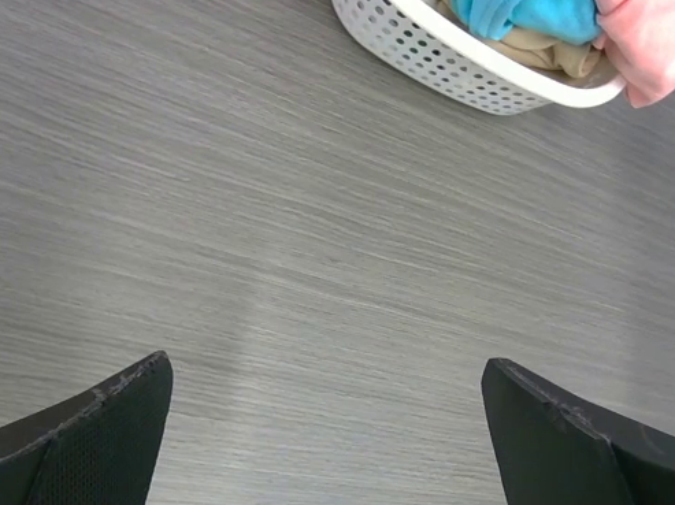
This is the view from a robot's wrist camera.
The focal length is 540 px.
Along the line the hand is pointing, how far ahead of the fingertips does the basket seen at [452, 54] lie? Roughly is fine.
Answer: About 10 in
